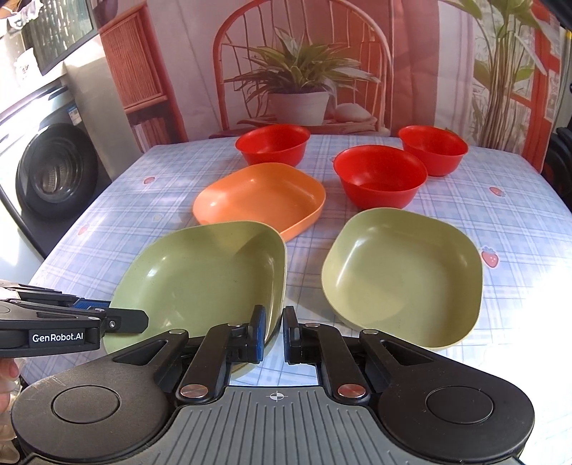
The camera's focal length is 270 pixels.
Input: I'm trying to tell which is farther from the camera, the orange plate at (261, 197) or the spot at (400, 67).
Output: The spot at (400, 67)
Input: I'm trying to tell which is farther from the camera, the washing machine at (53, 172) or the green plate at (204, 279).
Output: The washing machine
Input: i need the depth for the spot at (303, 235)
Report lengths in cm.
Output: 30.2 centimeters
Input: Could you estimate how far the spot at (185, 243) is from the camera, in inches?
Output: 8.6 inches
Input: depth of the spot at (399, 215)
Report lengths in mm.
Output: 262 millimeters
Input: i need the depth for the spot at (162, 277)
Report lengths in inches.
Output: 8.4 inches
